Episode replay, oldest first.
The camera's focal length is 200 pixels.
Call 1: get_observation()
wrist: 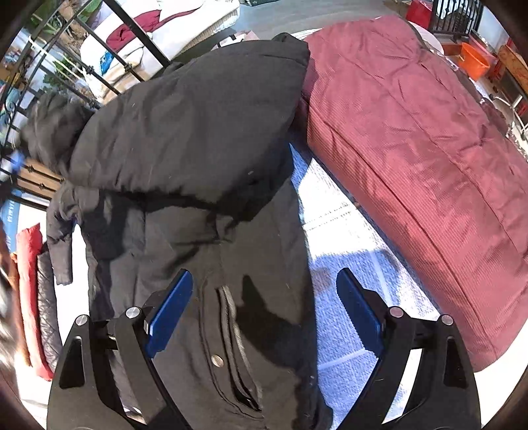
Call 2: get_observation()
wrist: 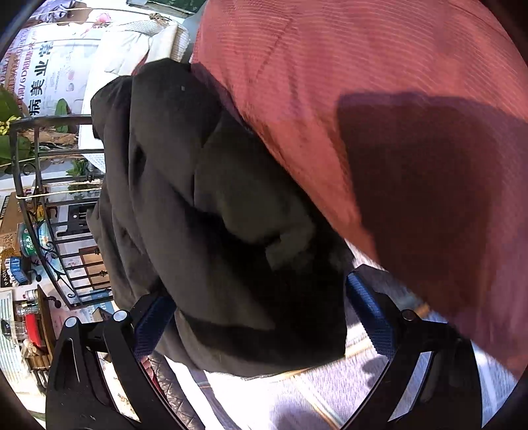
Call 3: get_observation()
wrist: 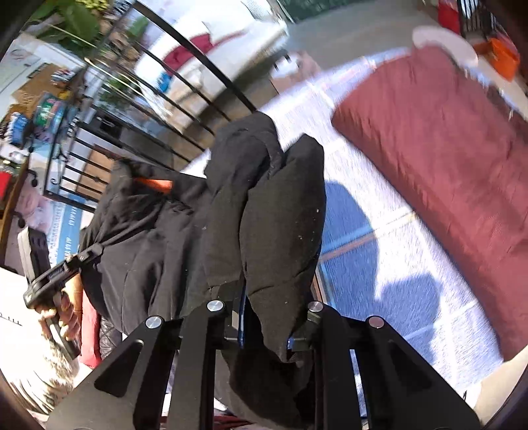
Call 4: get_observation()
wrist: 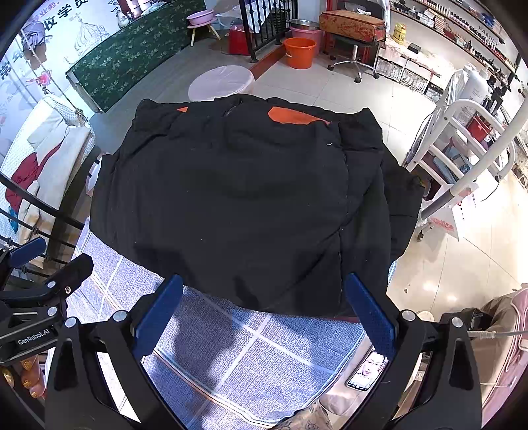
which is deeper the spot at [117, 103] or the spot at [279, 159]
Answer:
The spot at [117, 103].
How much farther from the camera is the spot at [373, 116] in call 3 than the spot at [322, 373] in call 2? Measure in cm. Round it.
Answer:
9 cm.
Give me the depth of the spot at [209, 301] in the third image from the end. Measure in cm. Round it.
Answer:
10 cm.
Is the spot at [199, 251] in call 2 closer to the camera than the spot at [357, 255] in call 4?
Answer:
Yes.
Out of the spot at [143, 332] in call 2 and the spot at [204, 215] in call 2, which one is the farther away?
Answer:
The spot at [204, 215] in call 2.
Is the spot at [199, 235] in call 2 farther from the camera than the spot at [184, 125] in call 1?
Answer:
No.
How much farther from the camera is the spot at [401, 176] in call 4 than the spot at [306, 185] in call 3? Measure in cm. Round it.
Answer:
13 cm.
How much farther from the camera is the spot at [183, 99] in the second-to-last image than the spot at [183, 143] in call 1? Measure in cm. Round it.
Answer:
102 cm.
